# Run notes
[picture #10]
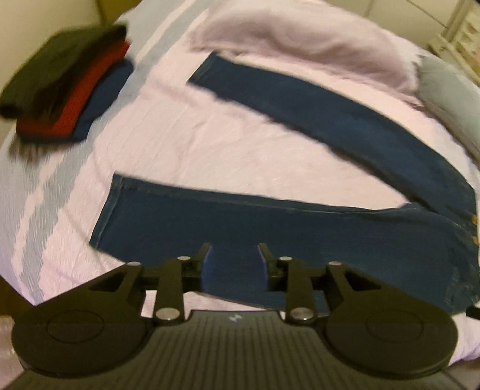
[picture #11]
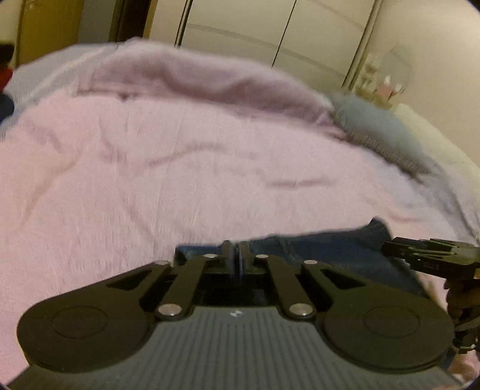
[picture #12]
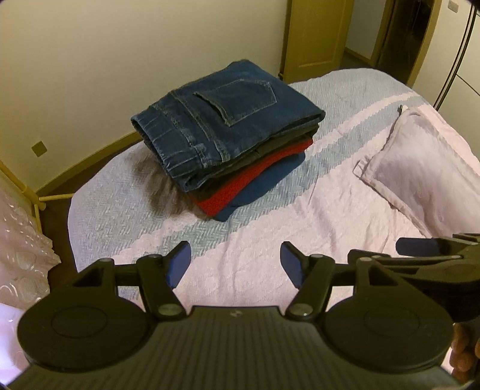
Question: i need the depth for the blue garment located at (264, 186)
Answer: about 47.0 cm

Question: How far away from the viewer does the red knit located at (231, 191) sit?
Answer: about 40.4 cm

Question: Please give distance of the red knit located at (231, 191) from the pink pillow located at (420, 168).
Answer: about 50.9 cm

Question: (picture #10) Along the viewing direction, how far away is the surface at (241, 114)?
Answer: about 43.6 cm

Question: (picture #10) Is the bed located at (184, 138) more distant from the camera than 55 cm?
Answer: no

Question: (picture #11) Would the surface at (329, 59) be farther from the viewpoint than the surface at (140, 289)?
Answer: yes

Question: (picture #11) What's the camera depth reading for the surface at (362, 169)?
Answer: about 50.2 cm

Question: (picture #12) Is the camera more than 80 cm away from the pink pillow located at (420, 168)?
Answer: no

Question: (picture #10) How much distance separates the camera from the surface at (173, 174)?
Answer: about 35.7 cm

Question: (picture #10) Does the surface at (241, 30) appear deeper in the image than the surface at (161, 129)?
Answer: yes

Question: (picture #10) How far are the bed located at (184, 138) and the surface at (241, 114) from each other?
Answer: about 12.5 cm

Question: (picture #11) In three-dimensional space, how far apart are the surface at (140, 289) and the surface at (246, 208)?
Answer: about 21.1 cm

